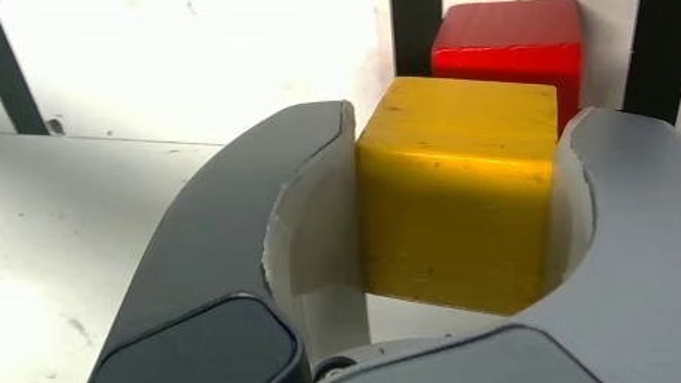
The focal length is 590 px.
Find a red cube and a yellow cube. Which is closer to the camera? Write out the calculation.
Red cube: at (489, 41), depth ≈ 16.5 cm
Yellow cube: at (453, 153), depth ≈ 11.3 cm
Compare the depths: 11.3 < 16.5
Closer: yellow cube
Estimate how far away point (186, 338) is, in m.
0.070
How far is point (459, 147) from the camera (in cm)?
11.4
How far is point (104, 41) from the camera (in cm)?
24.0
